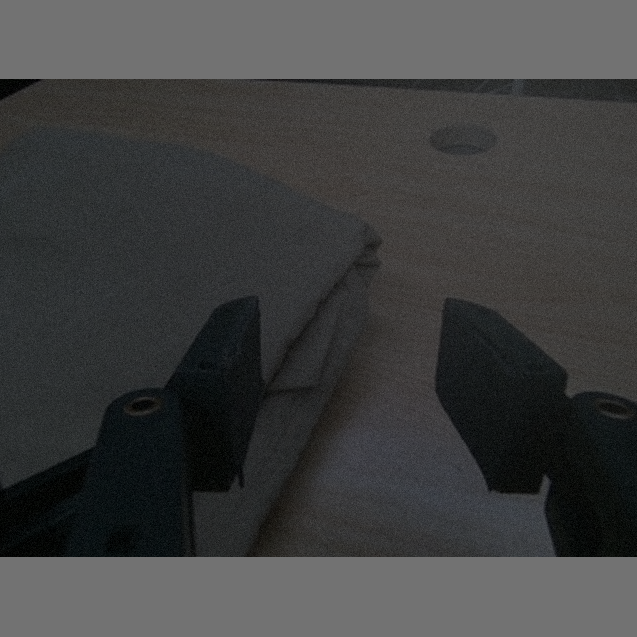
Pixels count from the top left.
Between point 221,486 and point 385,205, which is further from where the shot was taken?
Point 385,205 sits farther back.

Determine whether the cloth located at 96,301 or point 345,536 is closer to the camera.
Point 345,536 is closer.

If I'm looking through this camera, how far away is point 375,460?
About 6.8 inches from the camera.

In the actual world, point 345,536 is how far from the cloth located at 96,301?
That's roughly 5.5 inches.

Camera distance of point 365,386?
It's roughly 7.7 inches from the lens.

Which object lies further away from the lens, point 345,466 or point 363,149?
Point 363,149 sits farther back.

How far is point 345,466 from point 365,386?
Looks like 1.5 inches.

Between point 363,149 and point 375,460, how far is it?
Straight line: 9.9 inches.

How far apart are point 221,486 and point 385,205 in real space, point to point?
They're about 9.5 inches apart.

